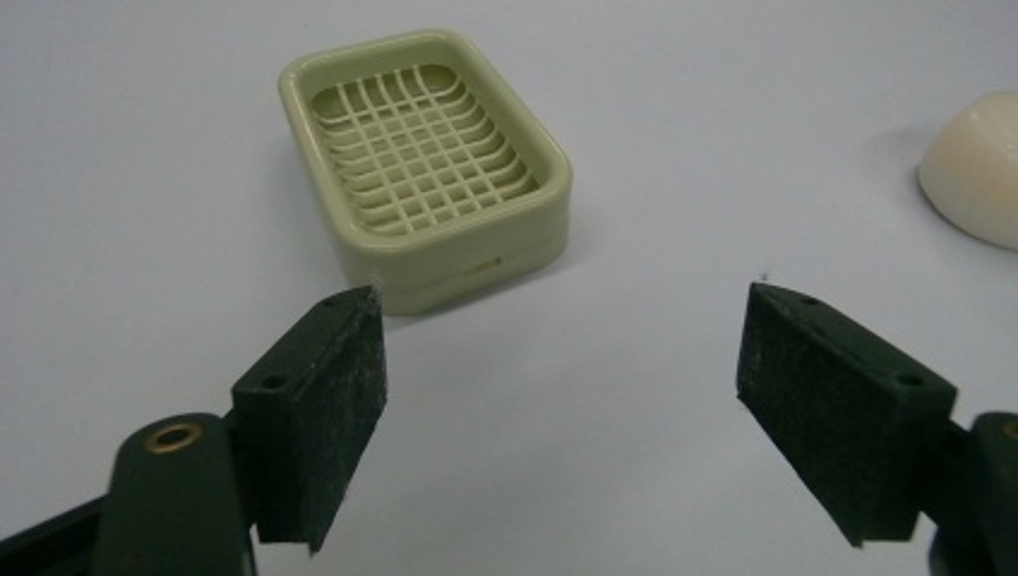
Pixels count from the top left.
how wide the dish @ (428, 164) is in centimeters? Just the number.
Answer: 8.4
I need the actual distance from the dish @ (428, 164) to the soap @ (978, 169), not the on-screen one. (in centimeters) Just the number.
Answer: 21.1
